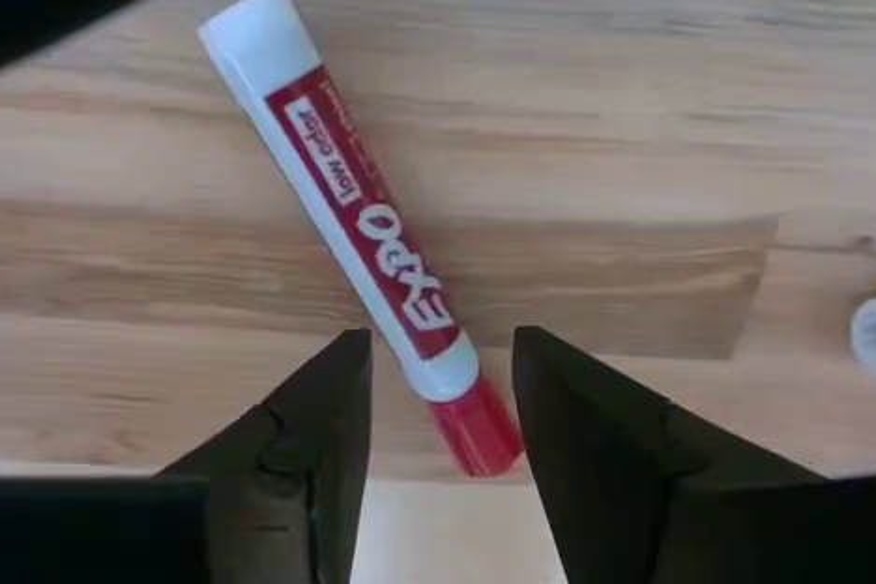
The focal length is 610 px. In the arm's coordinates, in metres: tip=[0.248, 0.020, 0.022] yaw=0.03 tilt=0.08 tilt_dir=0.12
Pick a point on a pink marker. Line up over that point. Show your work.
Pink marker: pixel (259, 42)
Going straight down, the gripper lands at: (433, 308)
Gap right in the picture ~ -0.033 m
Gap up in the picture ~ 0.054 m
Picture right, in the arm's axes = (cos(yaw), sin(yaw)) = (cos(0.03), sin(0.03)) = (1.000, 0.030)
Picture up, in the arm's axes = (-sin(yaw), cos(yaw)) = (-0.030, 1.000)
Move = gap right * picture right + gap up * picture up = -0.033 * (1.000, 0.030) + 0.054 * (-0.030, 1.000) = (-0.035, 0.053) m
Goal = tip + move = (0.248, 0.020) + (-0.035, 0.053) = (0.213, 0.073) m
Length of the move = sqrt((-0.035)**2 + 0.053**2) = 0.064 m
Lined up to begin with (within 0.02 m)? 0.064 >= 0.02, so no
